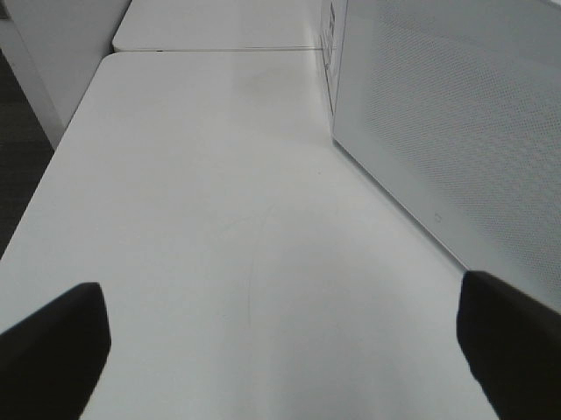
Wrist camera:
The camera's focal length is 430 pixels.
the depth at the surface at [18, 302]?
Roughly 39.8 centimeters.
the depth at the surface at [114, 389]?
Roughly 34.5 centimeters.
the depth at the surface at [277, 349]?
Roughly 36.5 centimeters.
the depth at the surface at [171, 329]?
Roughly 37.8 centimeters.
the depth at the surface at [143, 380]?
Roughly 35.0 centimeters.
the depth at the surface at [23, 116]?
Roughly 176.5 centimeters.
